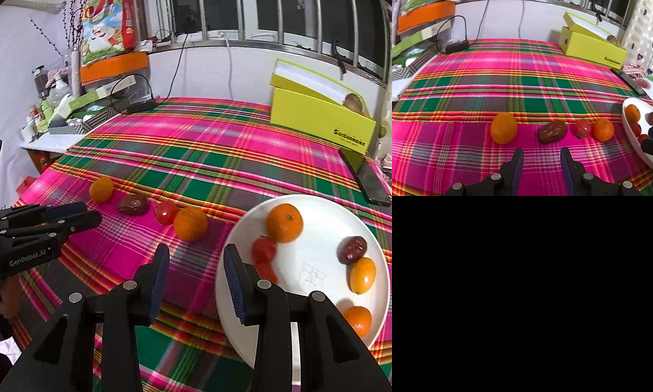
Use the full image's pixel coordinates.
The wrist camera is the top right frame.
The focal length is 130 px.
Question: Can you estimate how wide the brown fruit at column 552, row 131 actually is?
Answer: 0.027 meters

